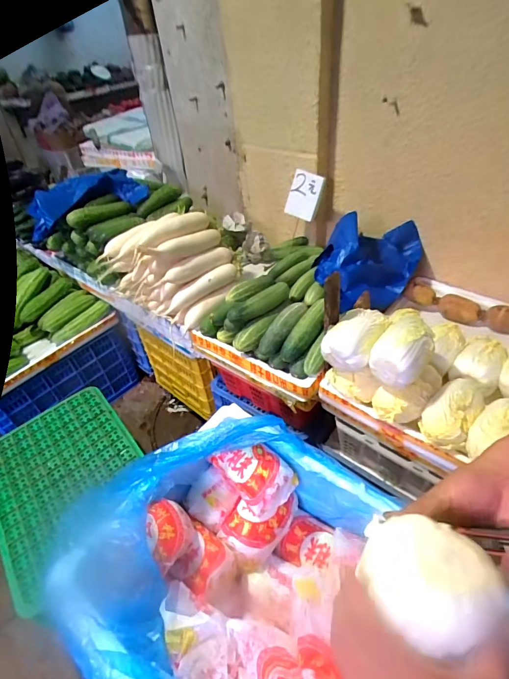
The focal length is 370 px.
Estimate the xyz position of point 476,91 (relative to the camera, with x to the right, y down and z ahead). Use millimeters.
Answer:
(535, -598, 896)

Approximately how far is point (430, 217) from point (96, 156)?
185.7 cm

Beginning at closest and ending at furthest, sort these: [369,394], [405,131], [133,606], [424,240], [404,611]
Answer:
[404,611], [133,606], [369,394], [405,131], [424,240]

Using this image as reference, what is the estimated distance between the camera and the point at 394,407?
77.9 cm

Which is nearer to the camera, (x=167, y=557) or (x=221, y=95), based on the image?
(x=167, y=557)

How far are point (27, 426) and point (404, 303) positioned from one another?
4.123 feet

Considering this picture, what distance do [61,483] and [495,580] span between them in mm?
1093

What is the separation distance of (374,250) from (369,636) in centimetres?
101.6

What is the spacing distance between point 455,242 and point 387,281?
0.245m

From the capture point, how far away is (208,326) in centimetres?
109.3

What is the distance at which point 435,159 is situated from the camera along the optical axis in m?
1.026

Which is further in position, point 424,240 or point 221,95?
point 221,95

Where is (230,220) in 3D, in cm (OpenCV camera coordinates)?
(-9.4, -46.1, 144.2)

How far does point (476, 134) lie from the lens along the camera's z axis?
3.066 ft

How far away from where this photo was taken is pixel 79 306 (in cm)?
148.5

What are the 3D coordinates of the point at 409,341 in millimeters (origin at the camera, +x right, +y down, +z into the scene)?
(307, 4, 737)

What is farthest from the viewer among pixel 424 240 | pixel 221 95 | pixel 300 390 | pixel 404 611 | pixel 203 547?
pixel 221 95

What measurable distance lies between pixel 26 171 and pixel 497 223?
215.2 centimetres

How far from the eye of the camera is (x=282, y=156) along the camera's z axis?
1.283 meters

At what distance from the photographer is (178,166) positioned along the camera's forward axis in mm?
1683

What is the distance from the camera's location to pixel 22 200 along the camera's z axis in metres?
1.897

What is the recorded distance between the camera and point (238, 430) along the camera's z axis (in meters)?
0.721

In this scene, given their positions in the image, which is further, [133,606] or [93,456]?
[93,456]
